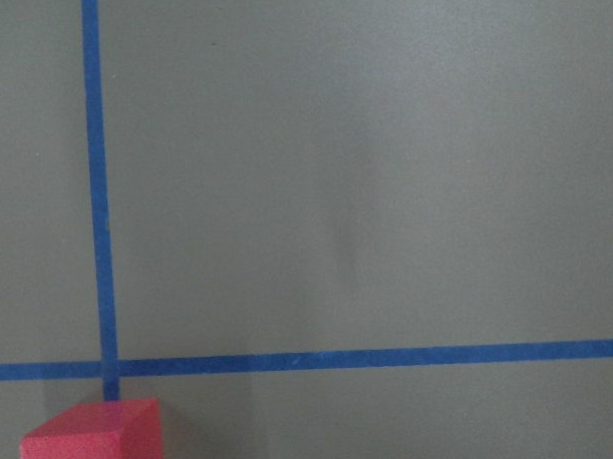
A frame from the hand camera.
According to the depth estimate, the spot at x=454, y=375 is ten inches from the camera.
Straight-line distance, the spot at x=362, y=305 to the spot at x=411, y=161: three inches.
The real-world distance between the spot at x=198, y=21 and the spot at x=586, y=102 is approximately nine inches.
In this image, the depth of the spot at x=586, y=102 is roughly ten inches.
